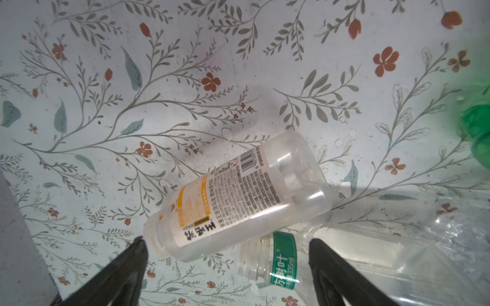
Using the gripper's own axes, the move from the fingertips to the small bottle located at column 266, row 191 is 1 in right, 1 in up and 1 in forward.
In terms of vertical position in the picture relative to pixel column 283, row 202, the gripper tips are further down.
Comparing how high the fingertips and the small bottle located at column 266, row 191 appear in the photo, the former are lower.
